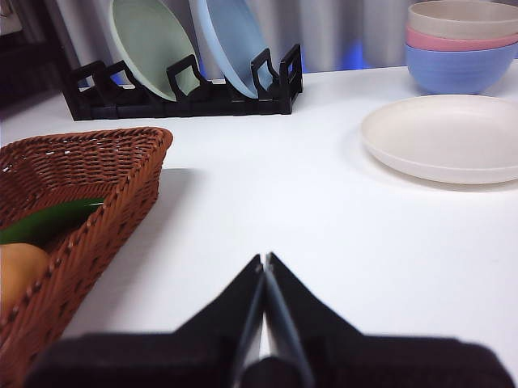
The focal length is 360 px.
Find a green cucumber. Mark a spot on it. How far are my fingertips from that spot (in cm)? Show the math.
Where the fingertips would meet: pixel (268, 280), depth ≈ 12.3 cm
Green cucumber: pixel (50, 220), depth ≈ 31.6 cm
Ahead = object depth - fingertip depth = 31.6 - 12.3 = 19.3 cm
Right of the fingertips ≈ -18.6 cm
Down from the fingertips ≈ -0.6 cm
Straight-line distance = sqrt(ahead^2 + right^2 + down^2) = sqrt(19.3^2 + (-18.6)^2 + (-0.6)^2) = 26.8 cm
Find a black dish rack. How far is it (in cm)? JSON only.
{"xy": [202, 107], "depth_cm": 60.1}
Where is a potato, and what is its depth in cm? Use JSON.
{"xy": [18, 267], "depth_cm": 22.5}
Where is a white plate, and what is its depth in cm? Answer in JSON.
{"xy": [444, 137], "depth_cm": 41.8}
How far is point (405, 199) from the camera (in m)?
0.338
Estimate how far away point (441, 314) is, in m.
0.229
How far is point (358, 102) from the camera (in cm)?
57.4
